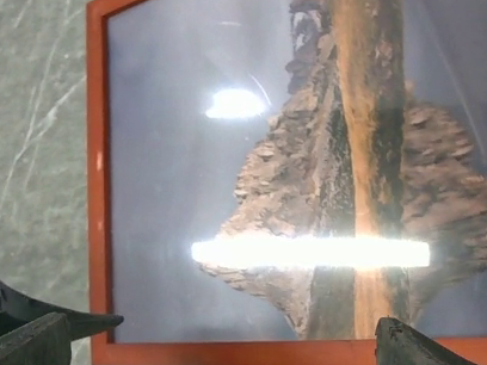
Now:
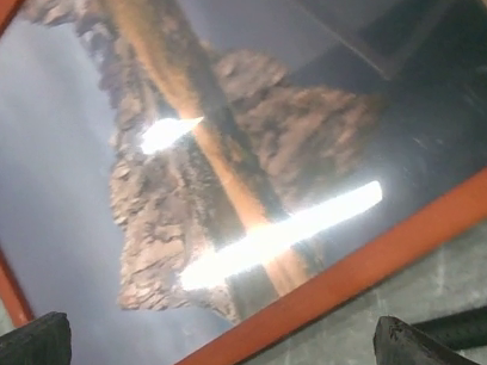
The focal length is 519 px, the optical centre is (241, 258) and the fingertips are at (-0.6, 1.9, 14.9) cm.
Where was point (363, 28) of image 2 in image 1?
out of view
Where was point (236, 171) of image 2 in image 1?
[376, 210]
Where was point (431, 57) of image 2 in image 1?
out of view
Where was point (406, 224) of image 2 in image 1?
out of view
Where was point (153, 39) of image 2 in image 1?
[361, 54]
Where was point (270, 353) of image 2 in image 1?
out of view
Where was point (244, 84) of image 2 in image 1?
[425, 140]
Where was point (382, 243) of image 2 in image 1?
[476, 344]
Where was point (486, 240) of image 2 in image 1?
out of view
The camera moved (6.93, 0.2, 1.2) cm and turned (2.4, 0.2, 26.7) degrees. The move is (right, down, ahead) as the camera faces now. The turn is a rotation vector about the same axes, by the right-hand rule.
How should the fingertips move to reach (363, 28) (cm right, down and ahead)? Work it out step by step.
Same point in image 1: out of view, so can't triangulate
Estimated depth ≈ 27.6 cm
Right of the camera ≈ 6.6 cm
Down from the camera ≈ -12.4 cm
Offset = (right, down, depth) − fingertips = (6.6, -12.4, 27.6) − (-0.6, 1.9, 14.9) = (7.2, -14.3, 12.7) cm
Is that point where the fingertips would close? no
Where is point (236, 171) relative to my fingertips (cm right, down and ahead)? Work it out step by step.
Same point in image 1: (376, 210)
Lens distortion: small
Without the rotation = (376, 210) rotated by (-2.4, -0.2, -26.7) degrees = (343, 176)
Shift in x = 343 − 236 = 107 px
Pixels from centre = 343 − 241 = 102 px
Depth = (focal length × move right − pixels from centre × move ahead) ÷ shift = (519 × 6.93 − 102 × 1.2) ÷ 107 = (3596.67 − 122.4) ÷ 107 = 3474.27 ÷ 107 = 32.5 cm
Right of the camera = (x − centre x) × depth ÷ focal length = (236 − 241) × 32.5 ÷ 519 = -0.3 cm
Down from the camera = (y − centre y) × depth ÷ focal length = (171 − 258) × 32.5 ÷ 519 = -5.4 cm
Offset = (right, down, depth) − fingertips = (-0.3, -5.4, 32.5) − (-0.6, 1.9, 14.9) = (0.3, -7.3, 17.6) cm
Is that point where the fingertips would close? no
